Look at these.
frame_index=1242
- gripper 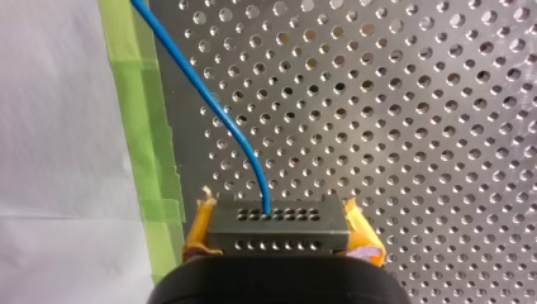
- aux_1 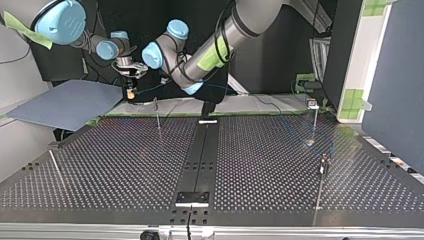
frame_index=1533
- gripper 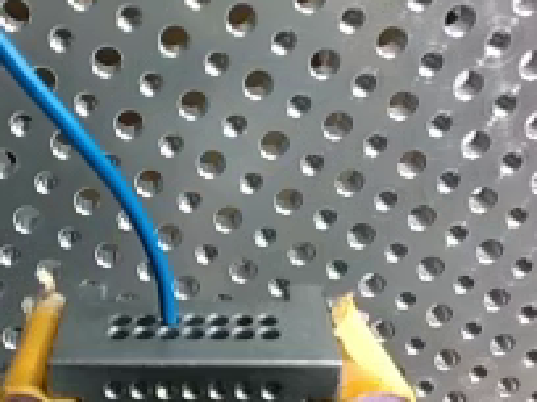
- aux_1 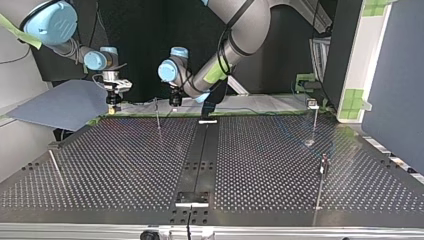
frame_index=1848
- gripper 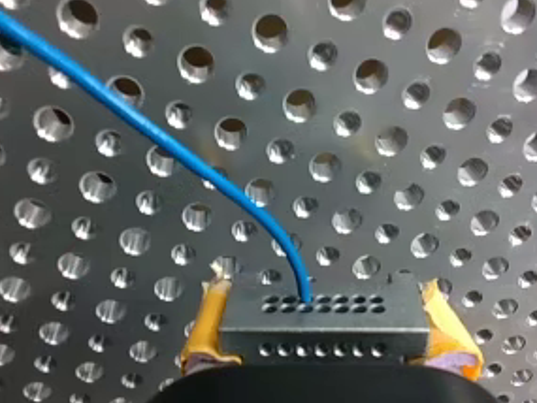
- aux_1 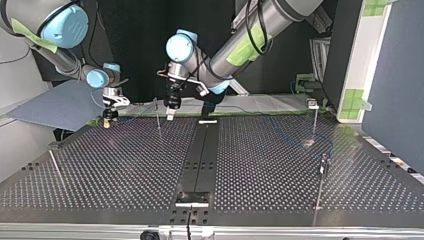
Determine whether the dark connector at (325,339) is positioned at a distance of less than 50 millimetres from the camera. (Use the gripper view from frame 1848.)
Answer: nope
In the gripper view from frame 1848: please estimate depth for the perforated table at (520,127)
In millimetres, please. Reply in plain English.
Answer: I'd estimate 161 millimetres.
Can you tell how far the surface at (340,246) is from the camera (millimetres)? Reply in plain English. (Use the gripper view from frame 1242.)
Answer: The depth is 109 millimetres.
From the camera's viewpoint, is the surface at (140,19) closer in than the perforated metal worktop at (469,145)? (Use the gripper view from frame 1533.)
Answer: yep
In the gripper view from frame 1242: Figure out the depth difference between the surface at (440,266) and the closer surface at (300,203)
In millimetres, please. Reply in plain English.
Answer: 223 millimetres.
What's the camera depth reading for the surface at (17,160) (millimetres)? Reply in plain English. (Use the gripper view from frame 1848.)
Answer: Roughly 156 millimetres from the viewpoint.
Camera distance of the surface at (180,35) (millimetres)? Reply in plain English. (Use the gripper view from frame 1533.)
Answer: Roughly 233 millimetres.
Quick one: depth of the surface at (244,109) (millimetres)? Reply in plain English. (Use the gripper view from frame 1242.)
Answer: It's roughly 308 millimetres from the lens.
